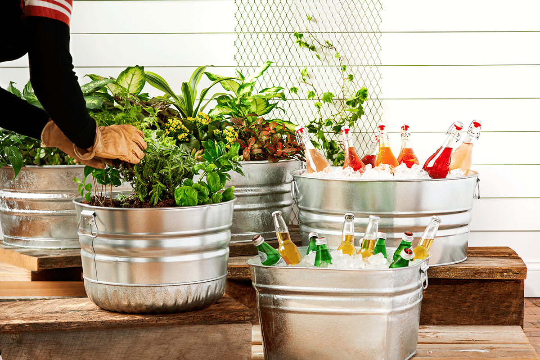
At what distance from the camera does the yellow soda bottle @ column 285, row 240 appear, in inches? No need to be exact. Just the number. 89
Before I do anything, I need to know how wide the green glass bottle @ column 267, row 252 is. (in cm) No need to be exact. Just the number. 5
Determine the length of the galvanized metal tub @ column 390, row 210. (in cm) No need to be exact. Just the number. 60
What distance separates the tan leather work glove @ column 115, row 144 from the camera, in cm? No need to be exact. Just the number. 197
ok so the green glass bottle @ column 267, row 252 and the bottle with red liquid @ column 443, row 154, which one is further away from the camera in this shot bottle with red liquid
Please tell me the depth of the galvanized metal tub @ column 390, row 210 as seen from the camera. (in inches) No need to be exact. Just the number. 95
